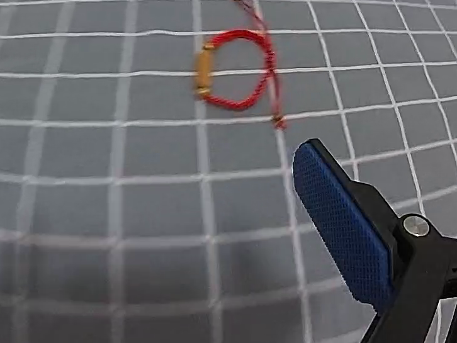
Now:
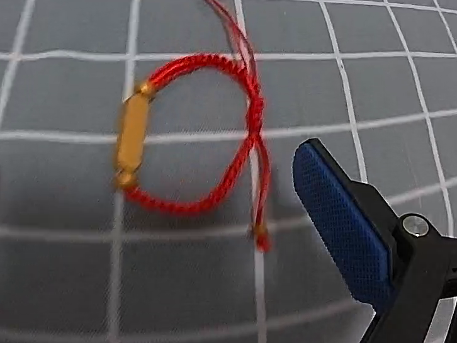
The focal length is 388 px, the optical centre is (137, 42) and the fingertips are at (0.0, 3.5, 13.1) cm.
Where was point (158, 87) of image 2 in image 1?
[217, 45]
